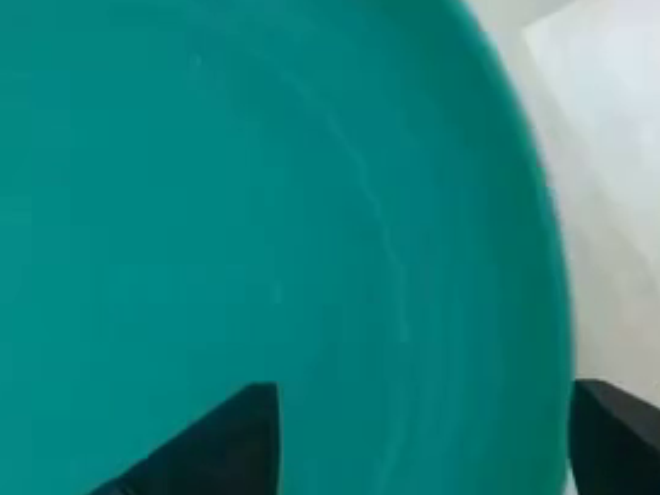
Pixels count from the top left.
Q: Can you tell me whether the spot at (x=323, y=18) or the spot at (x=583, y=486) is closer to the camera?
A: the spot at (x=583, y=486)
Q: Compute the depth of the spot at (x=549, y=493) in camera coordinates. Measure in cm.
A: 15.1 cm
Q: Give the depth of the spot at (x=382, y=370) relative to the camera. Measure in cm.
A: 17.3 cm
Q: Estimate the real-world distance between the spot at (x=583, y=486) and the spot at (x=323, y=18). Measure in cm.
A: 12.0 cm
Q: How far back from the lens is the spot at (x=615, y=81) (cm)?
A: 17.0 cm
